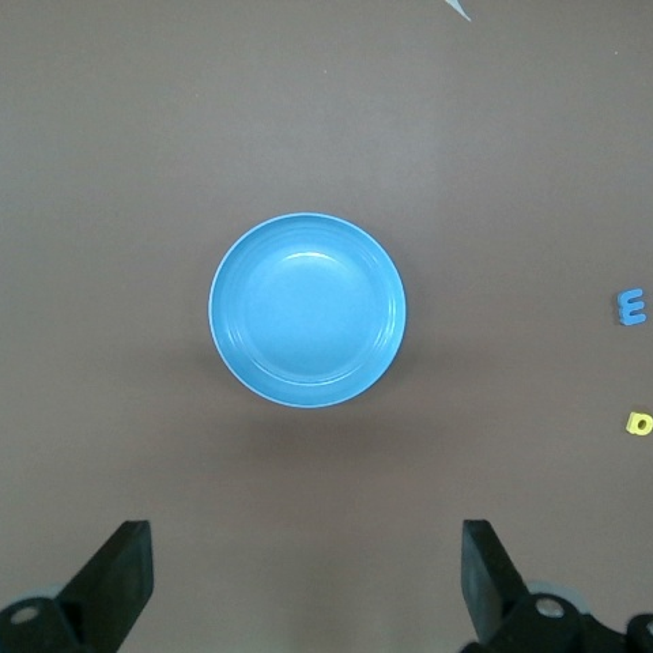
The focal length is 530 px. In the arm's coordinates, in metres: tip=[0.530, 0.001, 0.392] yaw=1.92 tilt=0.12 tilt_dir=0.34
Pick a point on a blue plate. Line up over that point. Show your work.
Blue plate: at (308, 306)
Going straight down, the gripper lands at: (331, 314)
Offset right in the picture ≈ -0.024 m
Offset up in the picture ≈ 0.009 m
Picture right, in the arm's axes = (cos(yaw), sin(yaw)) = (cos(1.92), sin(1.92)) = (-0.342, 0.940)
Picture up, in the arm's axes = (-sin(yaw), cos(yaw)) = (-0.940, -0.342)
Move = offset right × picture right + offset up × picture up = -0.024 × (-0.342, 0.940) + 0.009 × (-0.940, -0.342) = (0.000, -0.026) m
New position = tip + move = (0.530, 0.001) + (0.000, -0.026) = (0.530, -0.025) m
Distance to move = √(0.000² + (-0.026)²) = 0.026 m
Lined up before the move (within 0.02 m)? 0.026 ≥ 0.02, so no
